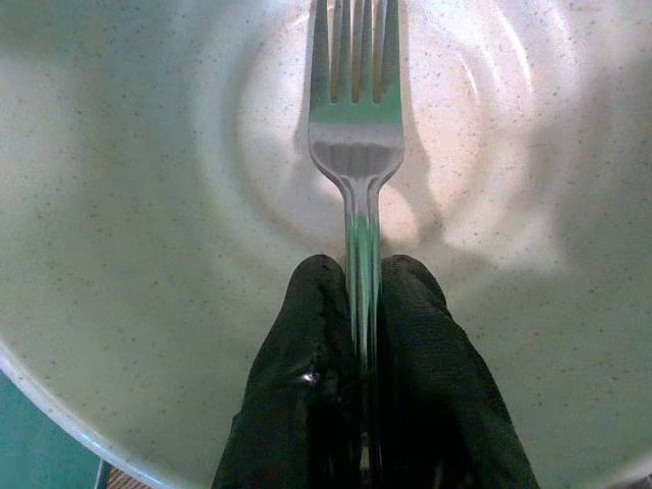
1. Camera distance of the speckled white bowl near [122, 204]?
Approximately 4.3 in.
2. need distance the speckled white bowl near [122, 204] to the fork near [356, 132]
Approximately 2.5 in.
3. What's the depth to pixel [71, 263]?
Approximately 3.8 in.
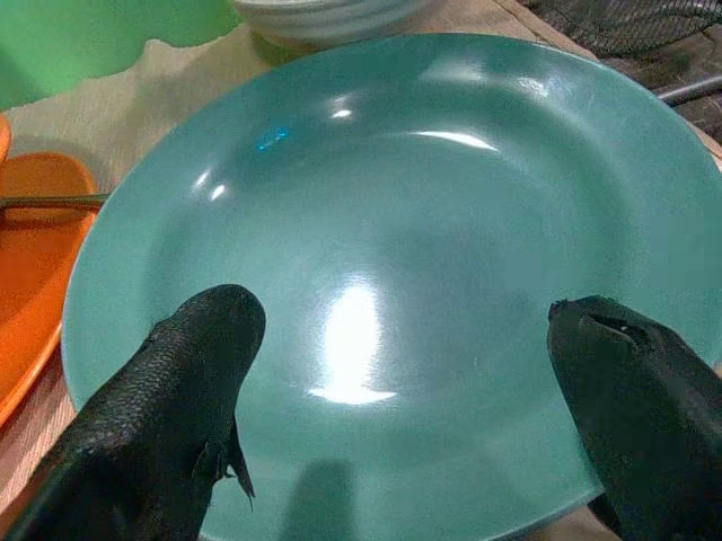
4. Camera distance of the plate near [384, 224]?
Approximately 7.2 in.
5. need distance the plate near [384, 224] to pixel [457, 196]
Approximately 1.2 in.
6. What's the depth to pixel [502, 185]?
Approximately 7.1 in.
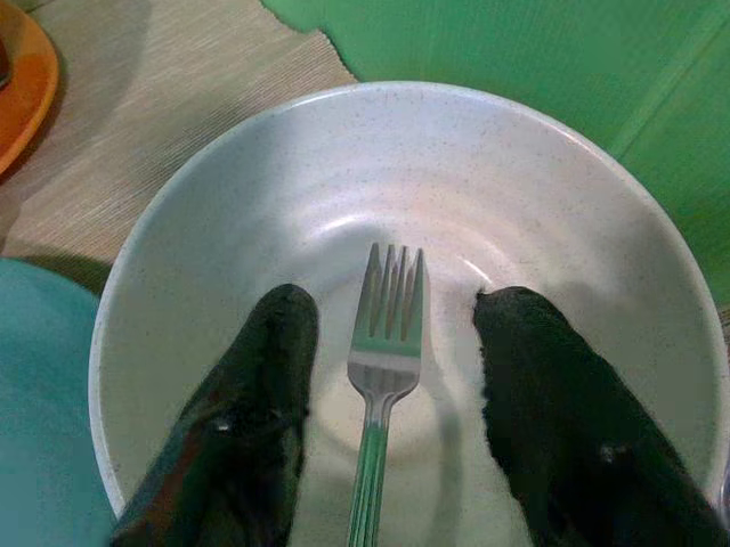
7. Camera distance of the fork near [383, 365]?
Approximately 5.3 in.
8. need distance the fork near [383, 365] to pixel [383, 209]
Approximately 2.2 in.
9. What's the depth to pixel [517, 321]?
Approximately 3.3 in.
